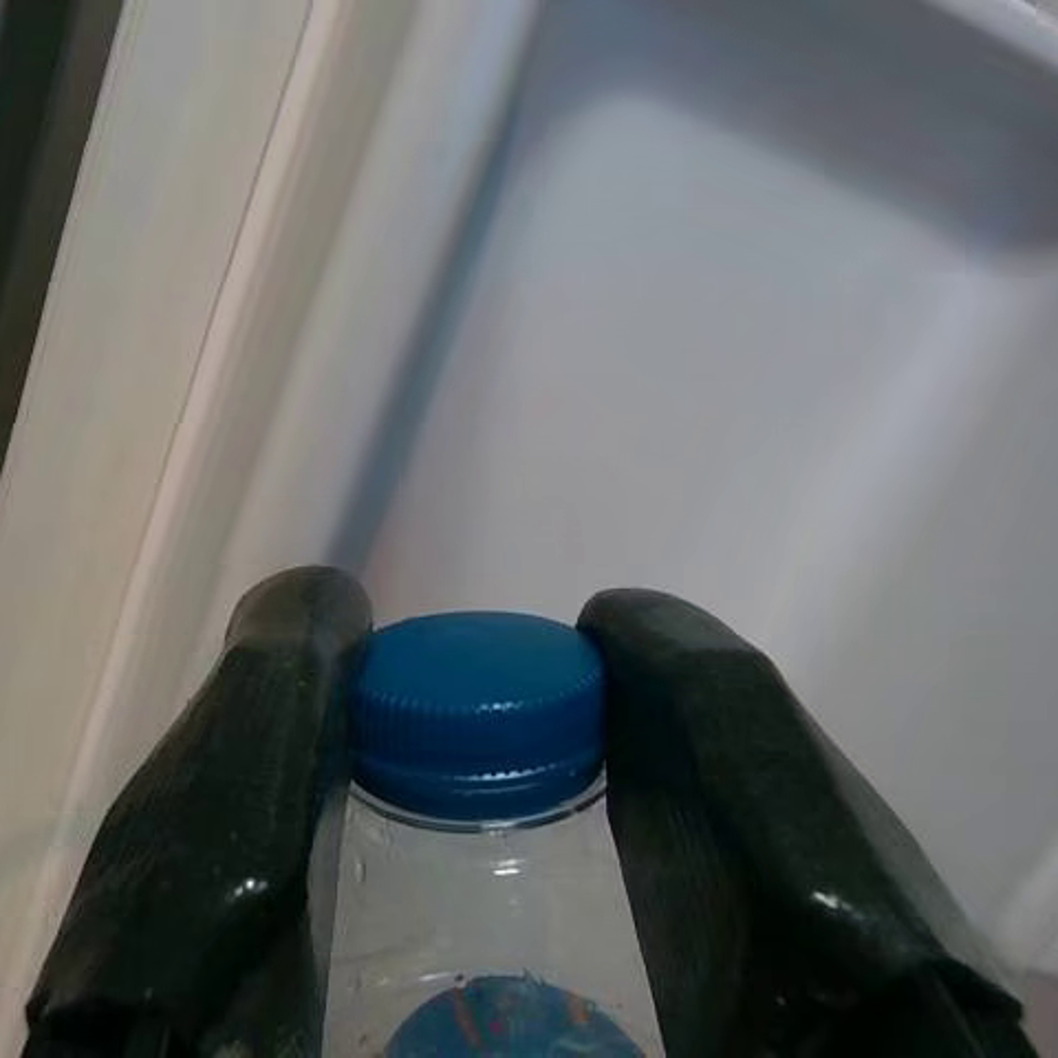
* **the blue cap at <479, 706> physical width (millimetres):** 24
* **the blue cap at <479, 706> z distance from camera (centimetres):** 8.2
